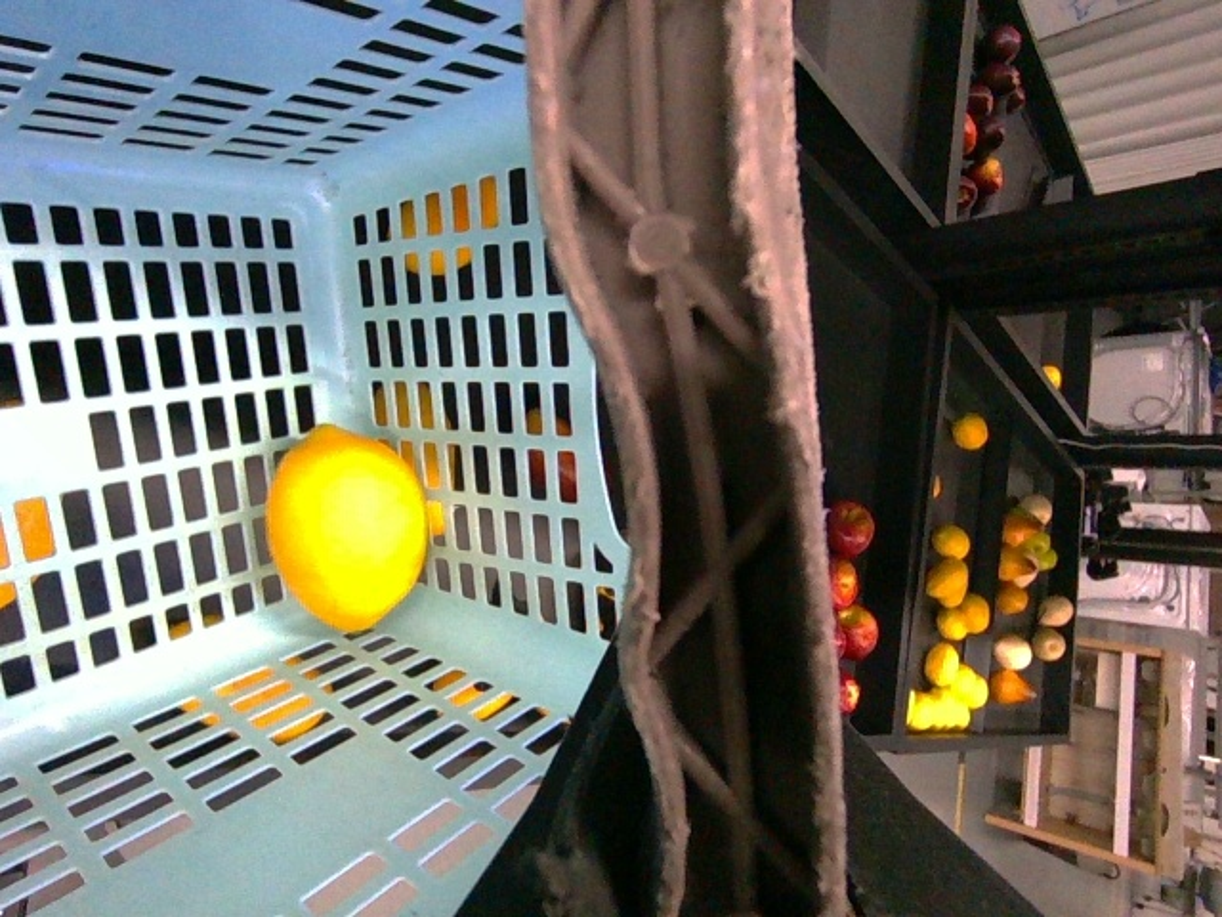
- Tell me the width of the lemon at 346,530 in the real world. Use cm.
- Around 7.7 cm.
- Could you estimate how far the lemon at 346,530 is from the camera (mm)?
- Around 301 mm.
